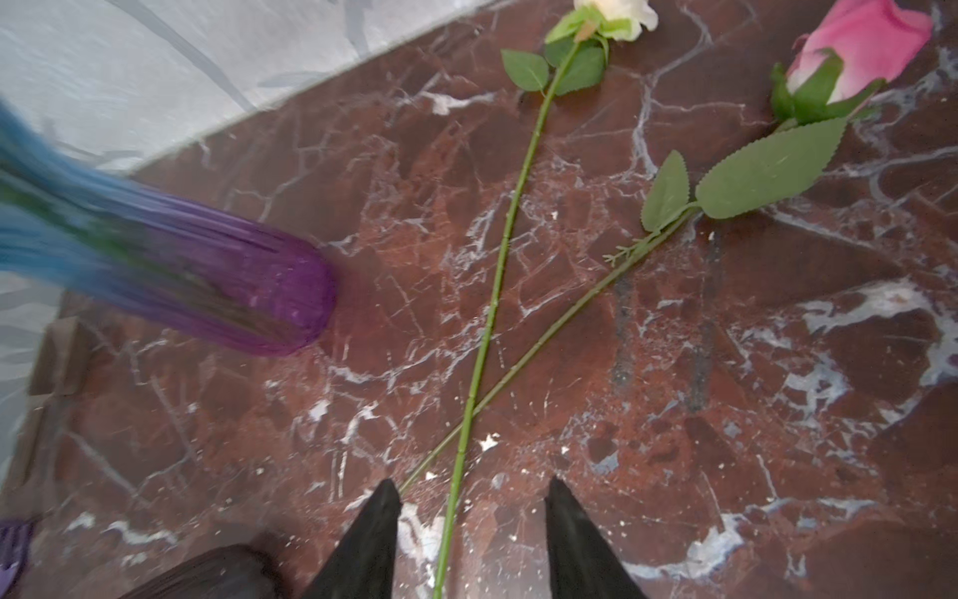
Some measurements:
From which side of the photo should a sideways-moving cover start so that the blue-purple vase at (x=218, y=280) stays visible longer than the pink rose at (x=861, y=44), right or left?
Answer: right
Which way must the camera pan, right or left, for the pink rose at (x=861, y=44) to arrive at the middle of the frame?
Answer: right
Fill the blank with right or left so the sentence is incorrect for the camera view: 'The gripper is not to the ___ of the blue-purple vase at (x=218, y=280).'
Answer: right
